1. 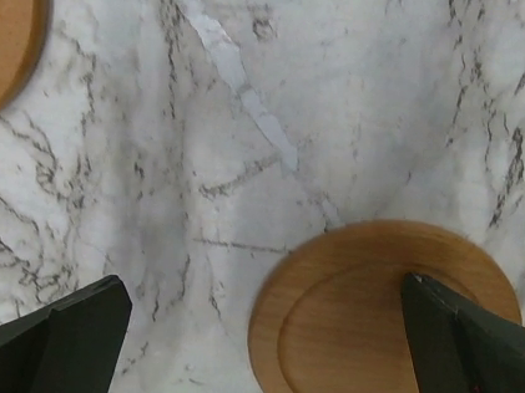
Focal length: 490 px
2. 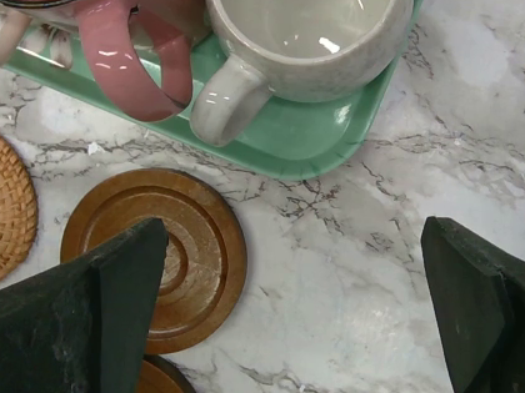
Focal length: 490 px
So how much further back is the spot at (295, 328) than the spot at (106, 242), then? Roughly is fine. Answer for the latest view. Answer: 0.17 metres.
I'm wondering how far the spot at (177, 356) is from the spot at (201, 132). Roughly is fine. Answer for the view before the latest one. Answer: 0.08 metres.
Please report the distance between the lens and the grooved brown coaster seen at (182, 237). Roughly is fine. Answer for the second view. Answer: 0.29 metres.
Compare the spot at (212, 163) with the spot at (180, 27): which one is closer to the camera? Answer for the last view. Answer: The spot at (180, 27).
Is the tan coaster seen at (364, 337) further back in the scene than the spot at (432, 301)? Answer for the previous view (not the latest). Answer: Yes.
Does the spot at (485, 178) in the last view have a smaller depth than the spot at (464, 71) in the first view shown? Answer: No.
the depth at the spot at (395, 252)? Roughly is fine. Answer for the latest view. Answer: 0.28 metres.
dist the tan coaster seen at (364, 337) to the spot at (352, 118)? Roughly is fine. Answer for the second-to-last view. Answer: 0.07 metres.
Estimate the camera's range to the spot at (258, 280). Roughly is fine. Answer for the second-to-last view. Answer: 0.16 metres.
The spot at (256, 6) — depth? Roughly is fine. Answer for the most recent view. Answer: 0.25 metres.
